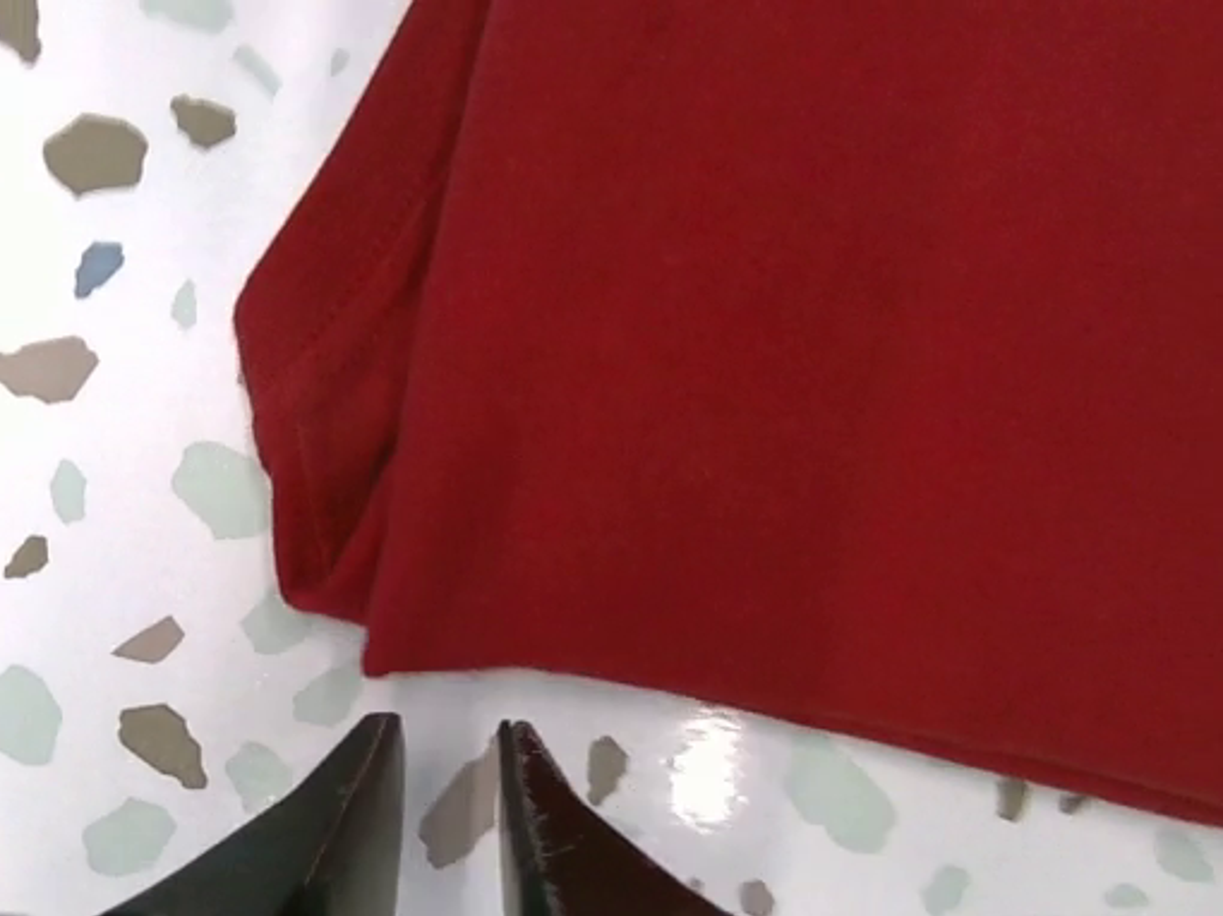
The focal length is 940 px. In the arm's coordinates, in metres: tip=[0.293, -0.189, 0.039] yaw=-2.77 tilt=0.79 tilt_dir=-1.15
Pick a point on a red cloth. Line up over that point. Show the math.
Red cloth: at (775, 358)
Spot straight below the gripper: (461, 702)
Gap right in the image: about 0.056 m
Gap up in the image: about 0.065 m
Image right, in the arm's axes = (cos(yaw), sin(yaw)) = (cos(-2.77), sin(-2.77)) = (-0.932, -0.363)
Image up, in the arm's axes = (-sin(yaw), cos(yaw)) = (0.363, -0.932)
Move = gap right * image right + gap up * image up = 0.056 * (-0.932, -0.363) + 0.065 * (0.363, -0.932) = (-0.029, -0.081) m
Goal = tip + move = (0.293, -0.189) + (-0.029, -0.081) = (0.264, -0.270) m
Distance to move = sqrt((-0.029)^2 + (-0.081)^2) = 0.086 m
Lined up to begin with (within 0.02 m)? 0.086 >= 0.02, so no
